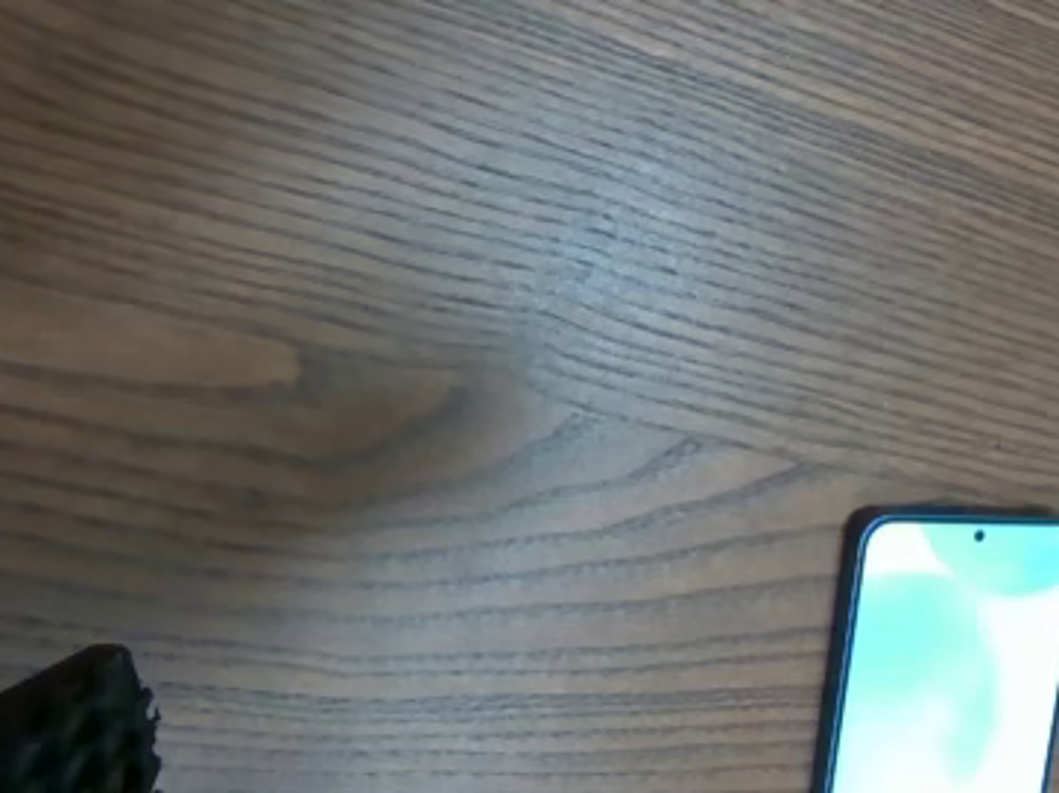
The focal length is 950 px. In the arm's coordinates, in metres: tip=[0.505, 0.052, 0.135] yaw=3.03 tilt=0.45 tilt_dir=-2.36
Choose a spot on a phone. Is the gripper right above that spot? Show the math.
Phone: pixel (958, 583)
Where the gripper would land: (430, 442)
Error right in the picture ≈ 0.144 m
Error up in the picture ≈ -0.045 m
Picture right, in the arm's axes = (cos(yaw), sin(yaw)) = (cos(3.03), sin(3.03)) = (-0.994, 0.111)
Picture up, in the arm's axes = (-sin(yaw), cos(yaw)) = (-0.111, -0.994)
Move = error right × picture right + error up × picture up = 0.144 × (-0.994, 0.111) + (-0.045) × (-0.111, -0.994) = (-0.138, 0.061) m
New position = tip + move = (0.505, 0.052) + (-0.138, 0.061) = (0.367, 0.113) m
Distance to move = √((-0.138)² + 0.061²) = 0.151 m
Lined up (within 0.02 m)? 0.151 ≥ 0.02, so no
